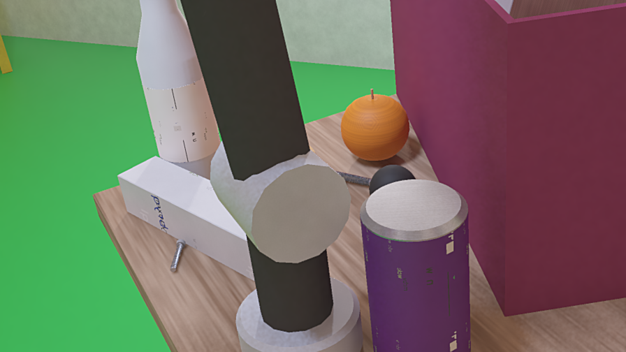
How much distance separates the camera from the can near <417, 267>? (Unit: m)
0.47 meters
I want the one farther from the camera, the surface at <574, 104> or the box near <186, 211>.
The box near <186, 211>
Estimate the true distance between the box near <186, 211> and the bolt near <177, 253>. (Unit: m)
0.04 meters
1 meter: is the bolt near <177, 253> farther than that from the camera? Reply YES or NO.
NO
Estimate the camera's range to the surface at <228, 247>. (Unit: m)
0.64 meters
